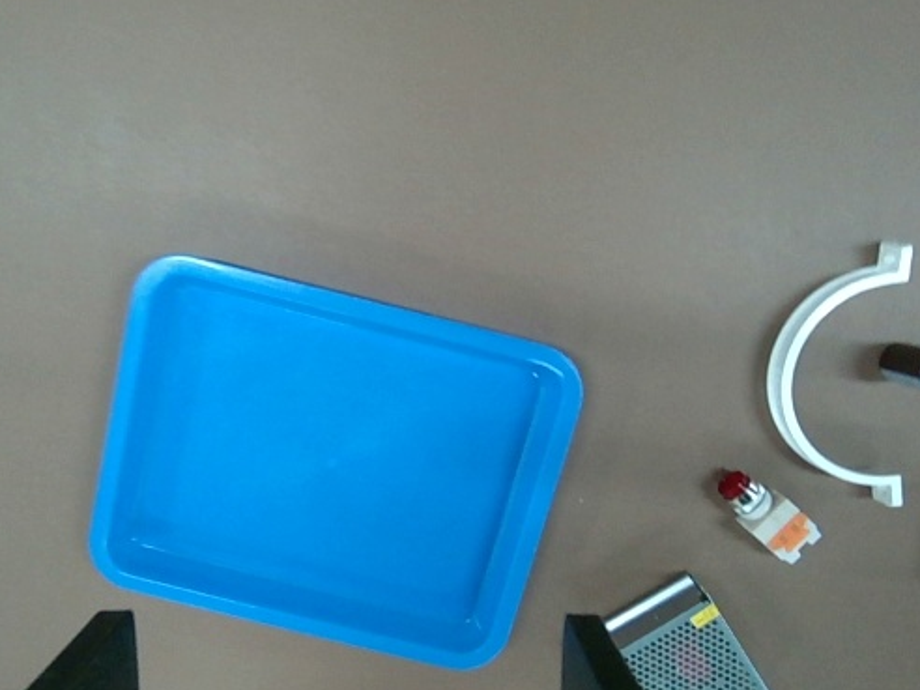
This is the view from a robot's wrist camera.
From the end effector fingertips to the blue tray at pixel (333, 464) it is 40.8 cm.
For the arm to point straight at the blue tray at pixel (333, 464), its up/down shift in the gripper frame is 4.0 cm down.
